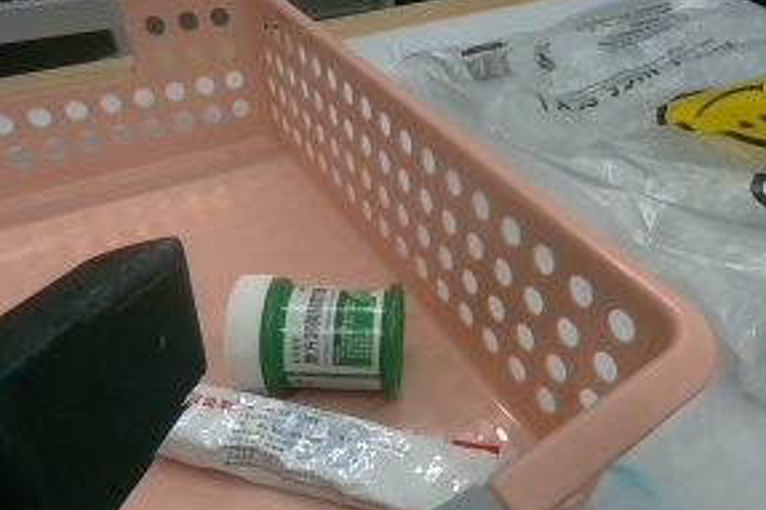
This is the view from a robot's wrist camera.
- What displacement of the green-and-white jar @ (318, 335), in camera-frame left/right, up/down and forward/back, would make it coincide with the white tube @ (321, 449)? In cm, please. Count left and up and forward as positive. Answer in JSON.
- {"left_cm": -0.2, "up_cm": -3.5, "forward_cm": -0.5}
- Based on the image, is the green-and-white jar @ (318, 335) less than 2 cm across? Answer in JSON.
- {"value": false}
